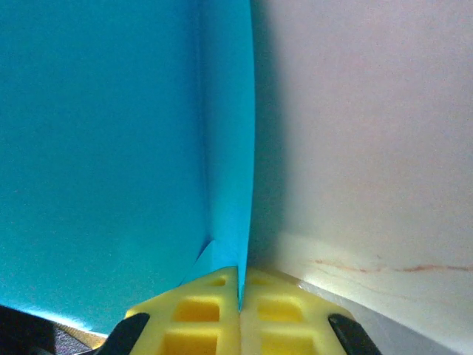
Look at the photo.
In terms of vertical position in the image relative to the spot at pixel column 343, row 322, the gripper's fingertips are further up.
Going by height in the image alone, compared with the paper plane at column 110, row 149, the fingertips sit lower.
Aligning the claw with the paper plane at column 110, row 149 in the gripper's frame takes 1.5 inches left and 1.6 inches up.
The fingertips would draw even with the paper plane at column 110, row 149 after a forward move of 0.5 inches.
